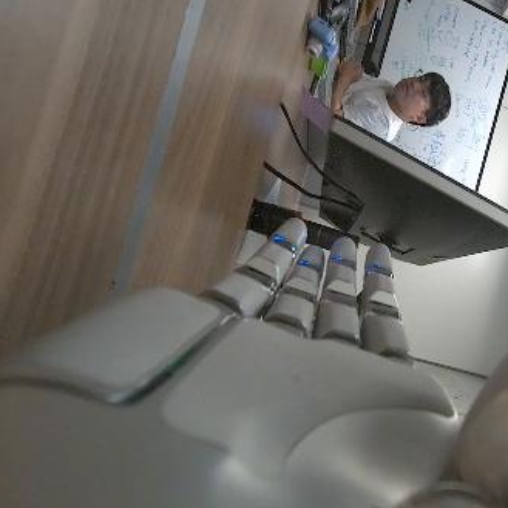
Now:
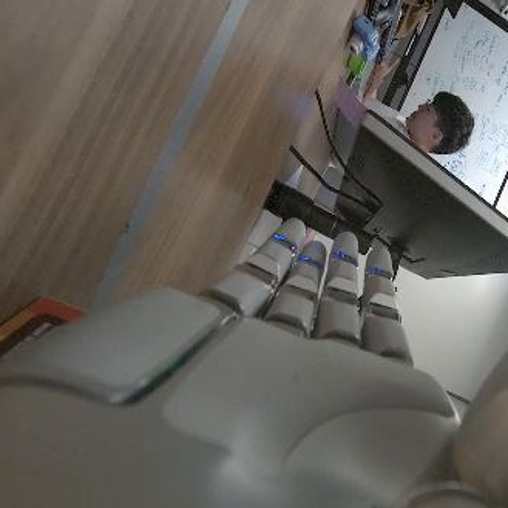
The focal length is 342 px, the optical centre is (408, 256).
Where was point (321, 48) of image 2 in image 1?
[278, 62]
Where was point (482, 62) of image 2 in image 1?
[447, 37]
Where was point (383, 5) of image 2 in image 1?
[336, 1]
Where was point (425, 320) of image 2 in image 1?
[427, 304]
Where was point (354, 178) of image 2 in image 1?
[333, 182]
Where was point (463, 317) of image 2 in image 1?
[464, 295]
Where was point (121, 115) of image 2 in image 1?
[87, 183]
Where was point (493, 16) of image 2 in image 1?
out of view
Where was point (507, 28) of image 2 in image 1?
out of view
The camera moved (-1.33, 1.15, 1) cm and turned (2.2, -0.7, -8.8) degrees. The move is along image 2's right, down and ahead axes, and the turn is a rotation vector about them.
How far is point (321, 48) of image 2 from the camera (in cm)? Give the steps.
Match in image 1: (278, 62)
Lens distortion: small, but non-square pixels can throw off triangulation
Depth: about 43.0 cm
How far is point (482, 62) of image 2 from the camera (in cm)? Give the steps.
Match in image 1: (447, 37)
Lens distortion: small, but non-square pixels can throw off triangulation
Depth: about 208.0 cm
